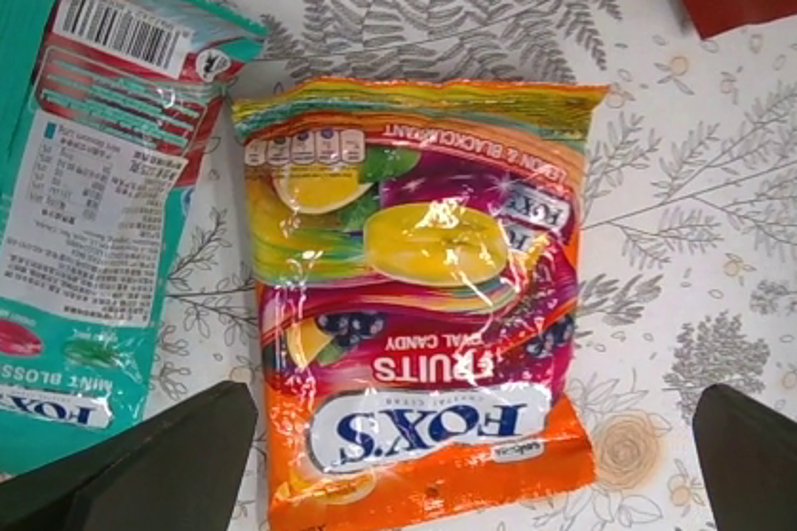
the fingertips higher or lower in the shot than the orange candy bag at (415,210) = Lower
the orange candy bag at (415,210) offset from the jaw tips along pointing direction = 113 millimeters
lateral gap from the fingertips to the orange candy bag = Left: 22 millimeters
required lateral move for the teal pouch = Left
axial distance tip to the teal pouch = 110 millimeters
